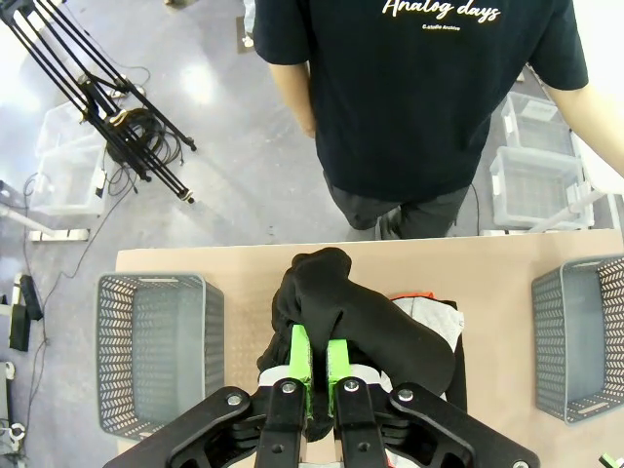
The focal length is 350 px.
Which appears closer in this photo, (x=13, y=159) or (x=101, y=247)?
(x=101, y=247)

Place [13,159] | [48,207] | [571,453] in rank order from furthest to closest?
[13,159] → [48,207] → [571,453]

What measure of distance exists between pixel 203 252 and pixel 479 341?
571mm

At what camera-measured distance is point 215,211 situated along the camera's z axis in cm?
164.7

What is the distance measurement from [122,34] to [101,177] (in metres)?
1.336

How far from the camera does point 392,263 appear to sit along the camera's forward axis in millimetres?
655

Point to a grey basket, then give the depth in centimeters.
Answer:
[156, 361], 63.1 centimeters

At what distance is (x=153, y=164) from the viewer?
1353 millimetres

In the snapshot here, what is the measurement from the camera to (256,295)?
0.658 meters

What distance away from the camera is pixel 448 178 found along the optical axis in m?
0.680

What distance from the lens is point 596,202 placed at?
60.32 inches

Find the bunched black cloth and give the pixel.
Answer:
(367, 328)

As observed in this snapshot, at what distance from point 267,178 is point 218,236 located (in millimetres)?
358

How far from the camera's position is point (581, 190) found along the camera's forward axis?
1.491m

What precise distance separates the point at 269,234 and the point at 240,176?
0.333 meters

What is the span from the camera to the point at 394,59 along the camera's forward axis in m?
0.392

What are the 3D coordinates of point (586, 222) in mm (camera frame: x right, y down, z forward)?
(1475, -71, 1478)

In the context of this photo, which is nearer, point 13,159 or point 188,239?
point 188,239

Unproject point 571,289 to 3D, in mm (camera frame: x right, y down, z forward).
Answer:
(558, 113, 603)
